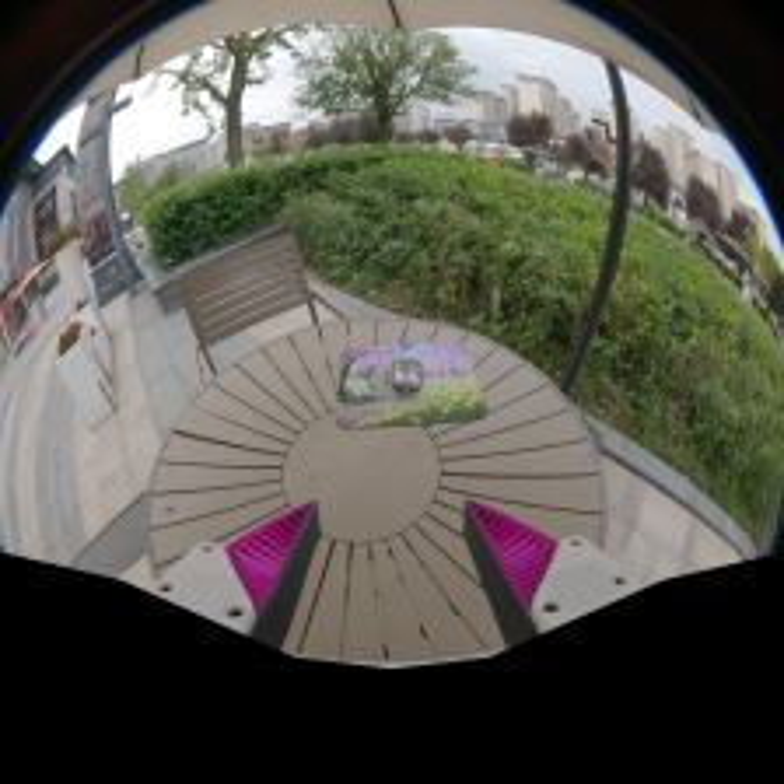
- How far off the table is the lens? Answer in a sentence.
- It's 42.1cm up.
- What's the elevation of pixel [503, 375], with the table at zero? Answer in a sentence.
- Its height is 0.0cm.
